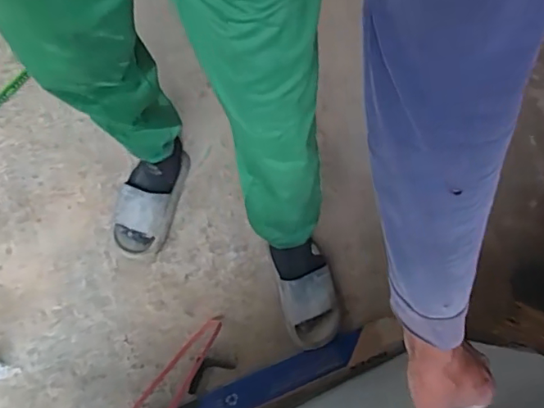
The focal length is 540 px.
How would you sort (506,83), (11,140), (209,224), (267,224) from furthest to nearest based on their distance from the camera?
(11,140) > (209,224) > (267,224) > (506,83)

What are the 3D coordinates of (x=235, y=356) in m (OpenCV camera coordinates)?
(-0.072, 0.314, 1.097)

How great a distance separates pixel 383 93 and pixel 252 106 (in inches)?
14.50

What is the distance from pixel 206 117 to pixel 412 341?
0.936 m

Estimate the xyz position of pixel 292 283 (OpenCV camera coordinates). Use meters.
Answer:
(0.046, 0.165, 1.103)

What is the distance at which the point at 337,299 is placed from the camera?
1.126 meters

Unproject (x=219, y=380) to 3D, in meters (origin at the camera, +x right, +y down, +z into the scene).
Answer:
(-0.102, 0.356, 1.076)

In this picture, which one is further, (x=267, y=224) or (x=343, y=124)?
(x=343, y=124)

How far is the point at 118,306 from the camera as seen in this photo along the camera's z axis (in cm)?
117.3

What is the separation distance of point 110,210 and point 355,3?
2.299ft

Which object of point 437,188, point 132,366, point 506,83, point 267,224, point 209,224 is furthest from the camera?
point 209,224

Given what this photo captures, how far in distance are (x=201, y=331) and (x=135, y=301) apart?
0.156m

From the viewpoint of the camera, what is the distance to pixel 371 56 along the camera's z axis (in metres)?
0.304

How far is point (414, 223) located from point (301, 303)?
0.764 m

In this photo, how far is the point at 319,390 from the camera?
1.031 meters

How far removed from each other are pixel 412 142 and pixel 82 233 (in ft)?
3.473

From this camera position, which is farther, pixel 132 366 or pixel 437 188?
pixel 132 366

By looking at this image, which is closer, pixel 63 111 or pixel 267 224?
pixel 267 224

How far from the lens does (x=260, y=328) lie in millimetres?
1115

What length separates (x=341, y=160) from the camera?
1.208 m

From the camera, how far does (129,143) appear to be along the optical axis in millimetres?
1070

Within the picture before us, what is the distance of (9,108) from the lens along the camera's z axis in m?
1.403

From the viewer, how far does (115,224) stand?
1196 millimetres
